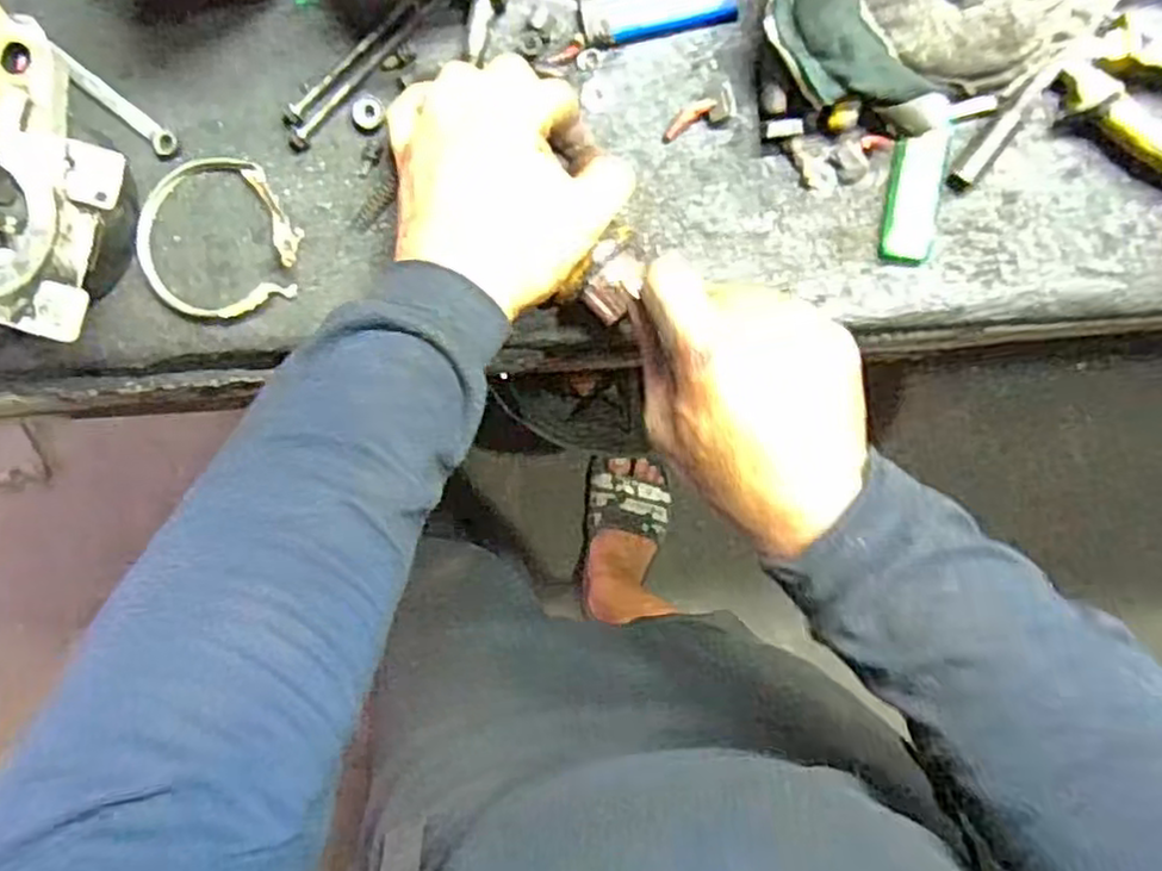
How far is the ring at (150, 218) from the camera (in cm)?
45.4
